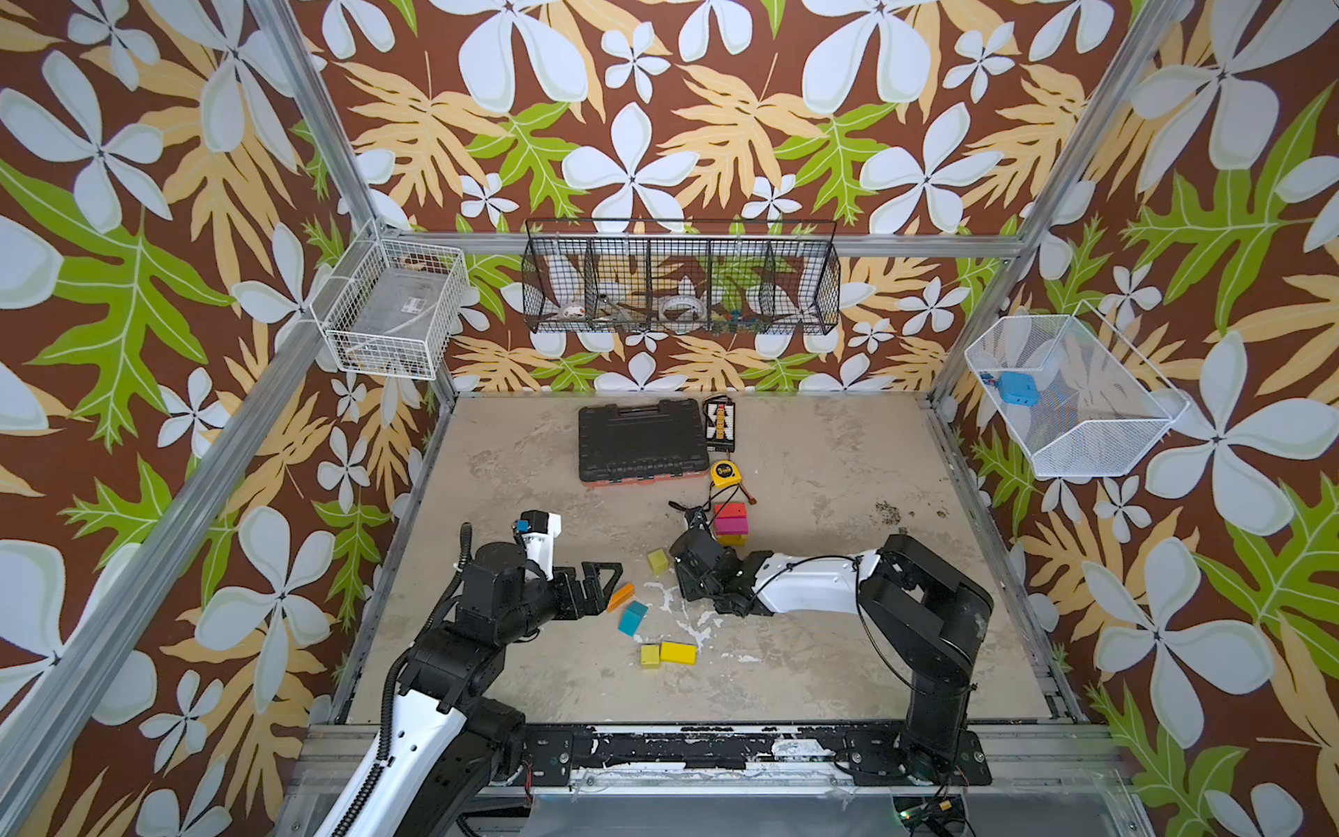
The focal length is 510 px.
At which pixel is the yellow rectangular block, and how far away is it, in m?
(683, 653), 0.844 m
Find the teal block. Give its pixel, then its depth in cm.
(633, 615), 87.1 cm
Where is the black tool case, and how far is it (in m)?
(664, 442), 1.092 m
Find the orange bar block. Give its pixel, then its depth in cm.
(623, 595), 89.1 cm
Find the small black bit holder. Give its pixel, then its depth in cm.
(719, 411), 117.7 cm
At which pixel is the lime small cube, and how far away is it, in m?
(652, 654), 0.831 m
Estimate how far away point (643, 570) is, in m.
0.946
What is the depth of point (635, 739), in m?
0.774
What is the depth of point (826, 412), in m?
1.204
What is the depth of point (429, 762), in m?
0.490
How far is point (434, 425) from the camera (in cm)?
122.4
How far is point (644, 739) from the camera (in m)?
0.776
